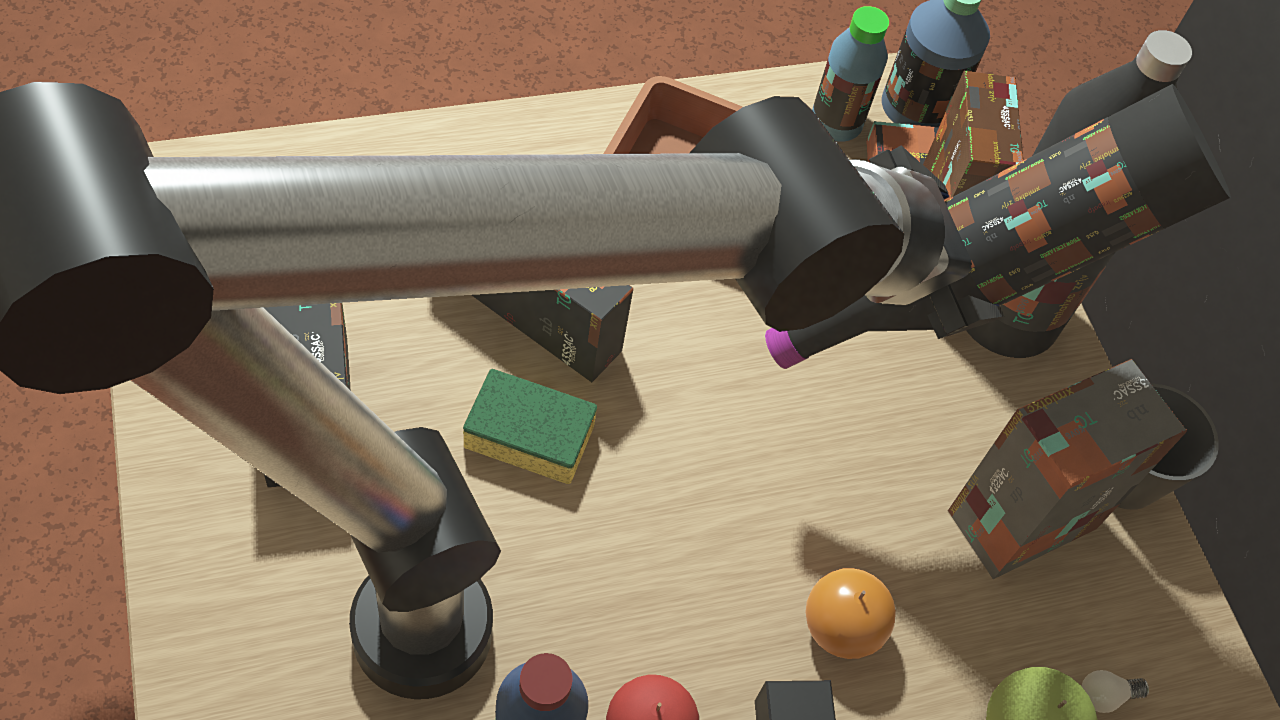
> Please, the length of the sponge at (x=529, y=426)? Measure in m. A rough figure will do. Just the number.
0.09
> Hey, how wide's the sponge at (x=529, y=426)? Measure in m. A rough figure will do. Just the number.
0.06
